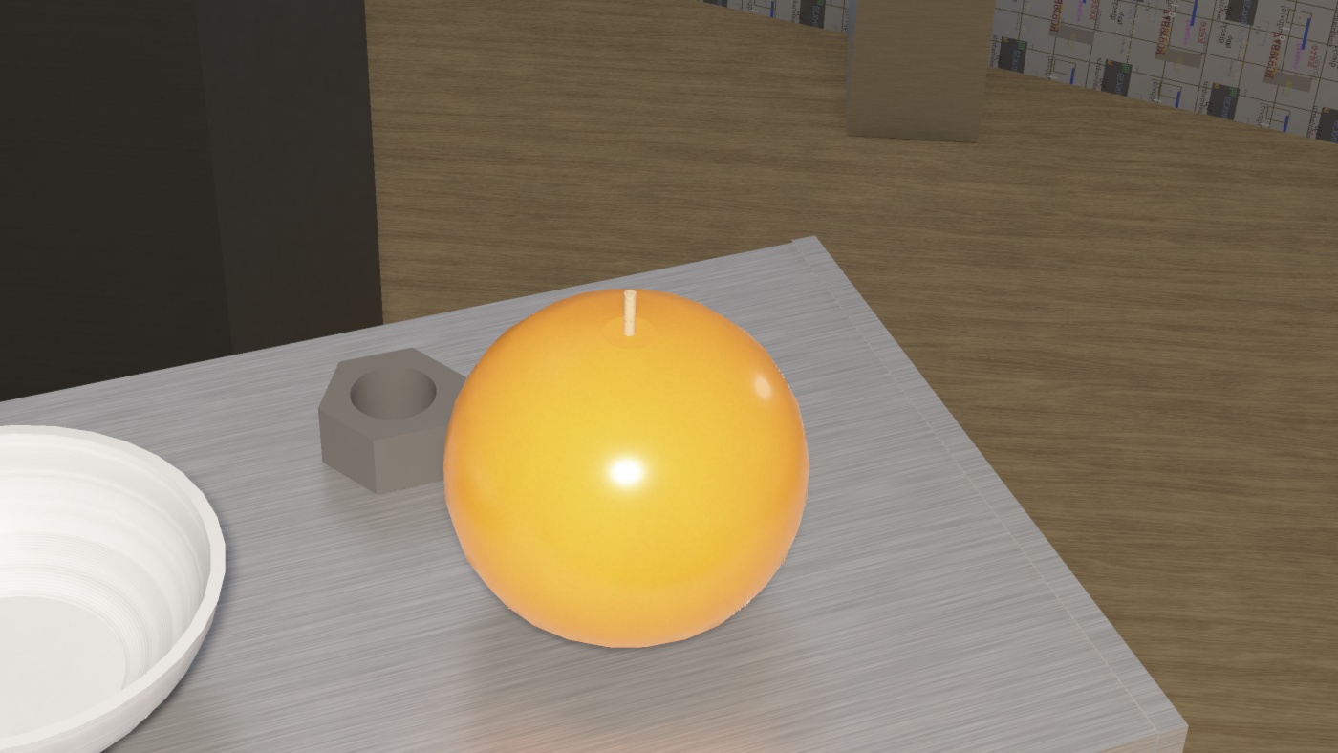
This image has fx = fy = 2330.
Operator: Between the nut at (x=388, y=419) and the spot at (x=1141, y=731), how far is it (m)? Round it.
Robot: approx. 0.19 m
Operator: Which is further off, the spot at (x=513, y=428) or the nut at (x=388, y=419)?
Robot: the nut at (x=388, y=419)
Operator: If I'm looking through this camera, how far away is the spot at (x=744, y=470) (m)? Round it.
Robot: approx. 0.48 m
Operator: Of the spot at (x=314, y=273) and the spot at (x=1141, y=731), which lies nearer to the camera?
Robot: the spot at (x=1141, y=731)
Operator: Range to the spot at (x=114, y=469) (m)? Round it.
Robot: approx. 0.52 m
